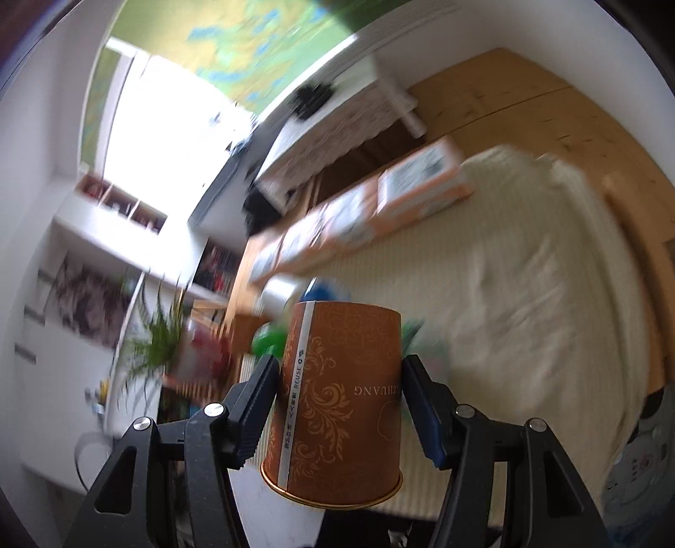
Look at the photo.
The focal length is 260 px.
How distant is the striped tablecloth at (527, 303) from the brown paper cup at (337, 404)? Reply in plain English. Best guess: 200 mm.
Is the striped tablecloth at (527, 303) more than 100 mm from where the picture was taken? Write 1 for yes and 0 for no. 1
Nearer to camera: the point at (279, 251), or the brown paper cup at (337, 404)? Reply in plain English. The closer one is the brown paper cup at (337, 404).
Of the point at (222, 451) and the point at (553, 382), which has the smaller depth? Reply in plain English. The point at (222, 451).
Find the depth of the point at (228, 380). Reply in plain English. 589 mm from the camera.
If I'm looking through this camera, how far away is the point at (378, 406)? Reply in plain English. It's 95 mm away.
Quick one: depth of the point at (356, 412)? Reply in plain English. 91 mm.
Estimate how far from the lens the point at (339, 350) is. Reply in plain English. The point at (339, 350) sits about 100 mm away.
